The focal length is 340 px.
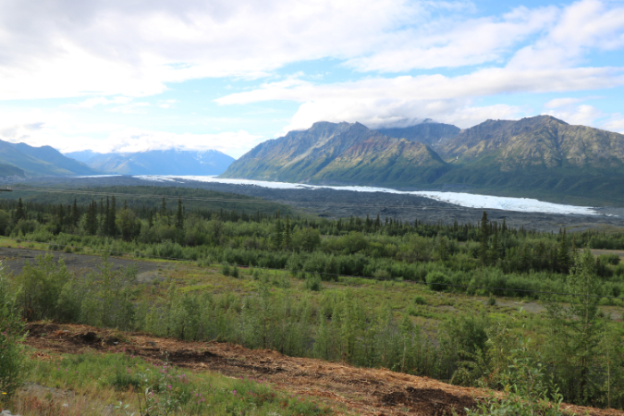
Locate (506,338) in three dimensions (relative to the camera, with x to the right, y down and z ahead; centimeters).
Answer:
(491, 331, 864)

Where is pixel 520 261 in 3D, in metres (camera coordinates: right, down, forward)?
(27.16, 6.94, 44.56)

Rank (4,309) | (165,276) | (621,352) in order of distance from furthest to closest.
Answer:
1. (165,276)
2. (621,352)
3. (4,309)

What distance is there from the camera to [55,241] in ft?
159

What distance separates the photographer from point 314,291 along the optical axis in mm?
32094

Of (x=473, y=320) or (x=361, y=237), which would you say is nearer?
(x=473, y=320)

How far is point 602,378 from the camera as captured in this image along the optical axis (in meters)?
12.2

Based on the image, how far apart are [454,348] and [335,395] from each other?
693 cm

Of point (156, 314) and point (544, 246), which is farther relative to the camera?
point (544, 246)

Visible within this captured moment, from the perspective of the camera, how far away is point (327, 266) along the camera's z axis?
132 ft

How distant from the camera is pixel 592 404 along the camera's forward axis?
10859 millimetres

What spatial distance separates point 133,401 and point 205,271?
32333 mm

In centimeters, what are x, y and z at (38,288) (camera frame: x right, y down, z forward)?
(-1159, 343, 1445)

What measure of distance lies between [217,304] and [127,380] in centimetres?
922

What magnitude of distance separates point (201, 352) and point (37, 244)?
45481 mm

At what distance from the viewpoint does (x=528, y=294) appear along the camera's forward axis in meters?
34.9

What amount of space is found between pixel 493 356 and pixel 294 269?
32.0m

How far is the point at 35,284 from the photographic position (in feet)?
47.4

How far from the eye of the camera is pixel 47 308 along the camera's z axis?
14.6 metres

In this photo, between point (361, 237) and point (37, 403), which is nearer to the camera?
point (37, 403)

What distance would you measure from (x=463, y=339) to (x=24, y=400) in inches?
532

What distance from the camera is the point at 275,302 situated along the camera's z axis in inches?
593

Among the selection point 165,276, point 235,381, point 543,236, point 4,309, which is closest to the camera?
point 4,309
